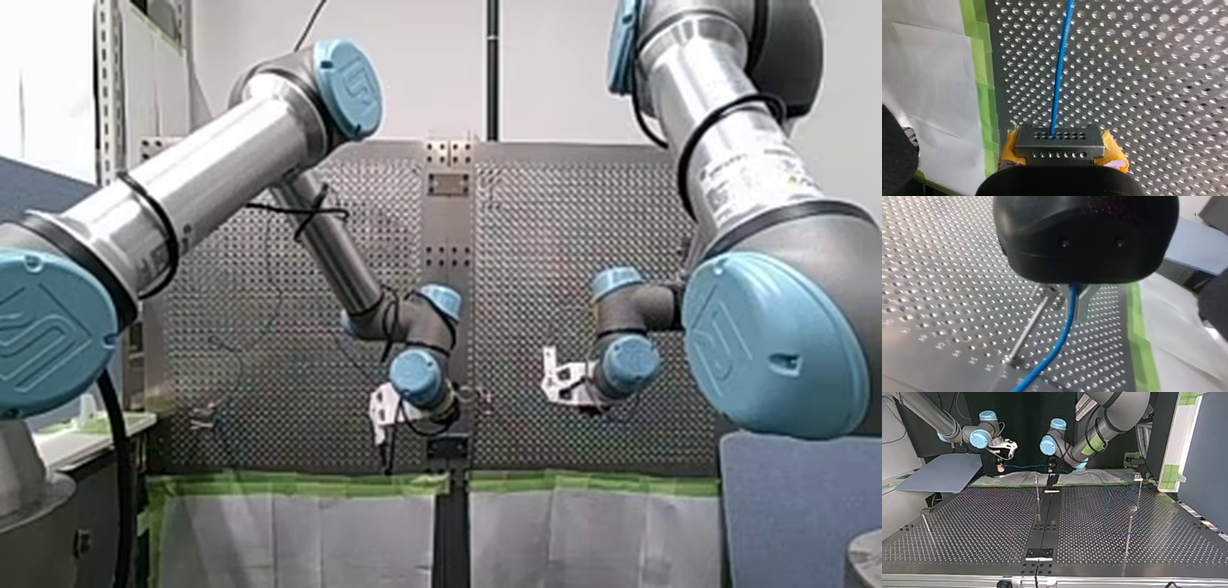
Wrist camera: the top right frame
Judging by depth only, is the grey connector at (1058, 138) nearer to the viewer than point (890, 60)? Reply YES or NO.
YES

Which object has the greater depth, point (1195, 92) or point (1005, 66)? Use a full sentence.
Given point (1195, 92) and point (1005, 66), the farther one from the lens is point (1005, 66).

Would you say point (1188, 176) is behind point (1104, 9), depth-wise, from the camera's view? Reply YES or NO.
YES

